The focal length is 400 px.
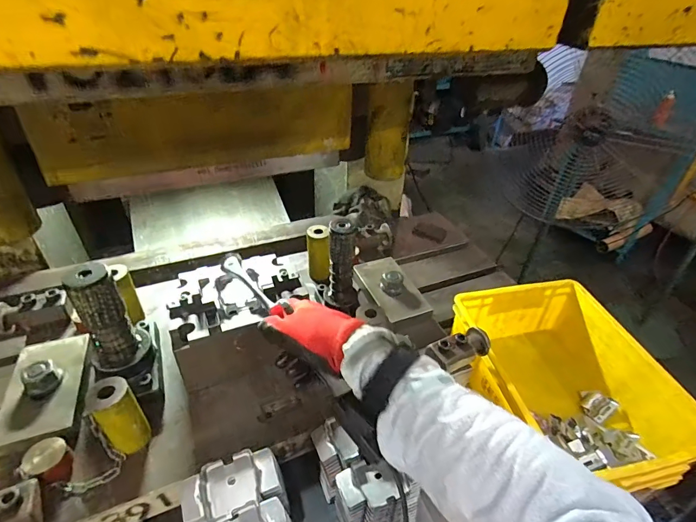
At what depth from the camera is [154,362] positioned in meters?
0.55

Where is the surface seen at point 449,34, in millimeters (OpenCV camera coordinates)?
(42, -93, 162)

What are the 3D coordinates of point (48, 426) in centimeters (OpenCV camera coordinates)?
(-34.4, 19.1, 47.6)

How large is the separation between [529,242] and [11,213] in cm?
218.5

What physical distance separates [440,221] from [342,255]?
0.64 meters

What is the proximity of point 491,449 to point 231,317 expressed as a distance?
0.36 metres

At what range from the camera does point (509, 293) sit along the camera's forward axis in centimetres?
71.0

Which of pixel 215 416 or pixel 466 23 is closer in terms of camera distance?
pixel 466 23

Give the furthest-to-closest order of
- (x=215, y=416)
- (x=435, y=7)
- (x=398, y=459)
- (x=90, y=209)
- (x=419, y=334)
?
(x=90, y=209), (x=419, y=334), (x=215, y=416), (x=398, y=459), (x=435, y=7)

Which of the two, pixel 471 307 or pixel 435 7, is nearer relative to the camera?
pixel 435 7

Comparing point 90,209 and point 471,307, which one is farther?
point 90,209

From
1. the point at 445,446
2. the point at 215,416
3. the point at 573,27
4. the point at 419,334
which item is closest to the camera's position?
the point at 573,27

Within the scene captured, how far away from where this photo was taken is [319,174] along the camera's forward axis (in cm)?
123.6

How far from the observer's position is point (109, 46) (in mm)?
124

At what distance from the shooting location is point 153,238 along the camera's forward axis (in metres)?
1.18

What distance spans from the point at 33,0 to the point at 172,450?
483 mm

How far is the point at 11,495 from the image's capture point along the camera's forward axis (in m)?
0.40

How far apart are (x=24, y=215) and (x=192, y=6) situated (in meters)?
0.25

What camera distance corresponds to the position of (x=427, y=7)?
0.499 feet

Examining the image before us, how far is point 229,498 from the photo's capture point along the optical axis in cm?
40.1

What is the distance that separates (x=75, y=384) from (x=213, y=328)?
0.642ft

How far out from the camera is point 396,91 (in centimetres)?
33.9

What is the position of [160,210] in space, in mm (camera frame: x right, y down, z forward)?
(-569, -155, 1244)
